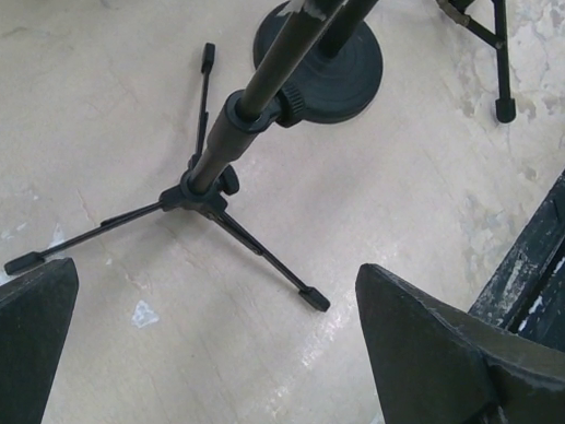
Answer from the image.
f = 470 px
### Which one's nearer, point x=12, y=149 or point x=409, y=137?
point x=12, y=149

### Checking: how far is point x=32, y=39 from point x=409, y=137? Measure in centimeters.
roughly 30.5cm

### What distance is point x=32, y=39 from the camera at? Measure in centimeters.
roughly 31.8cm

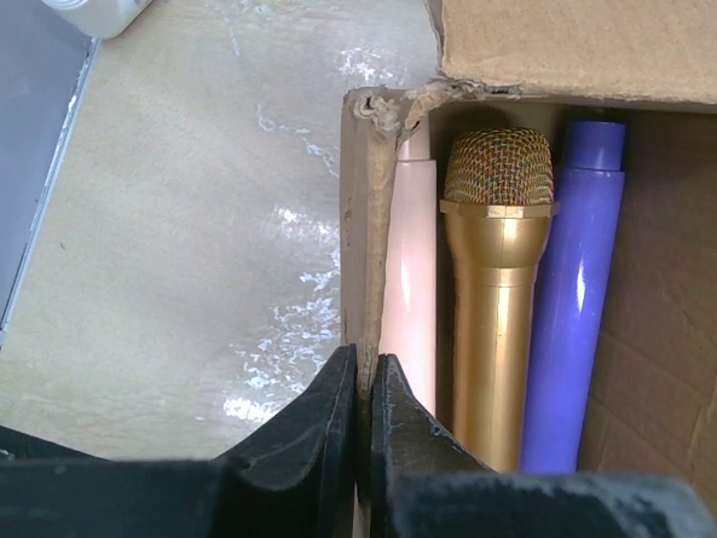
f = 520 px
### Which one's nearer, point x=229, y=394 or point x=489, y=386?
point x=489, y=386

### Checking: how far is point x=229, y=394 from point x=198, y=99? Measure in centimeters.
roughly 18.1cm

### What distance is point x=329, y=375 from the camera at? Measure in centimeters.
roughly 11.6cm

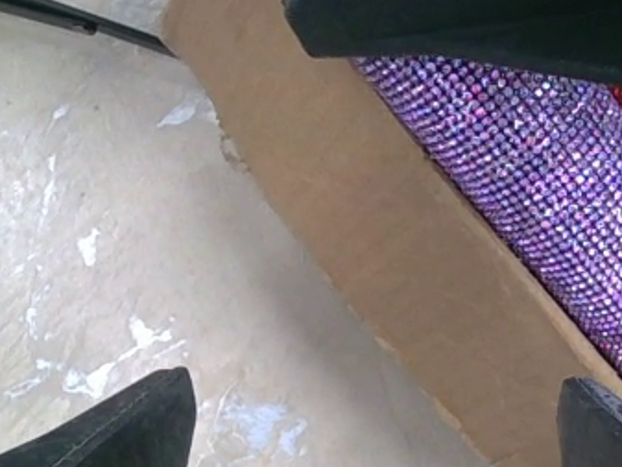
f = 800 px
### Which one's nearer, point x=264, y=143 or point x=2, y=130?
point x=264, y=143

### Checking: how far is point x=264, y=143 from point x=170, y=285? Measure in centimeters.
roughly 10.4cm

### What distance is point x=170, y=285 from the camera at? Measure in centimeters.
roughly 30.5cm

